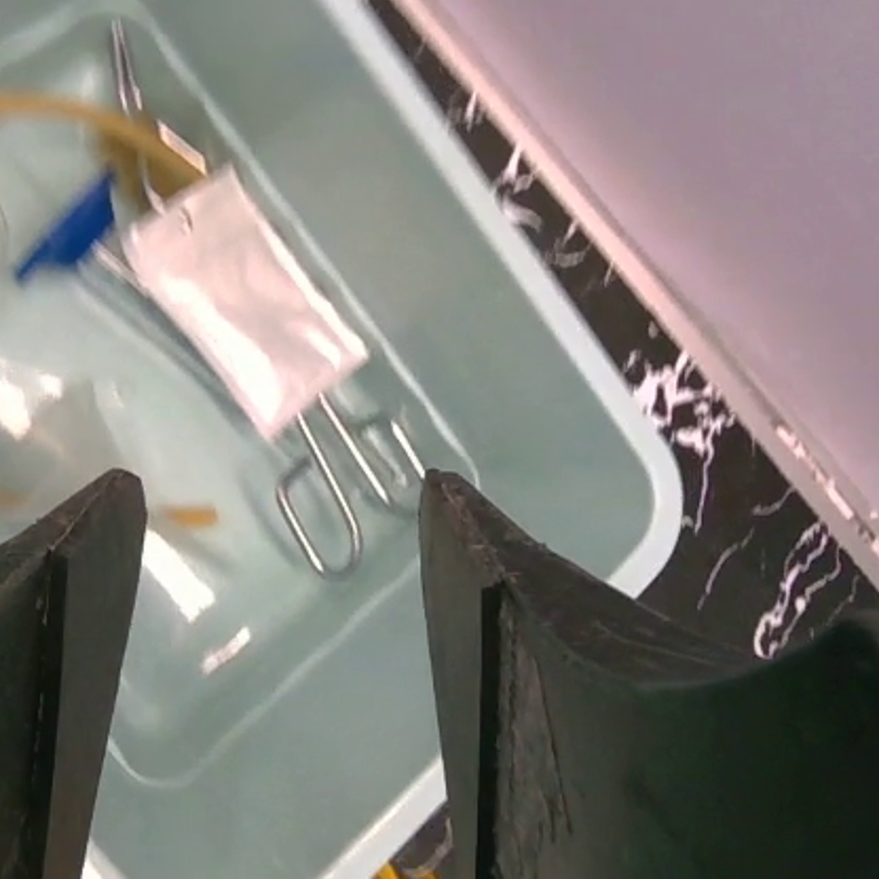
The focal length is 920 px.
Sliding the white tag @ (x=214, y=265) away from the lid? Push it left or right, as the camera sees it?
left
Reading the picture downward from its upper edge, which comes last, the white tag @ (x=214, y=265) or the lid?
the white tag
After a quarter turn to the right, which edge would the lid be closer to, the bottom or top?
bottom
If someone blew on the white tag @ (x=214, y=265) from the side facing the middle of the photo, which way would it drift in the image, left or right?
left
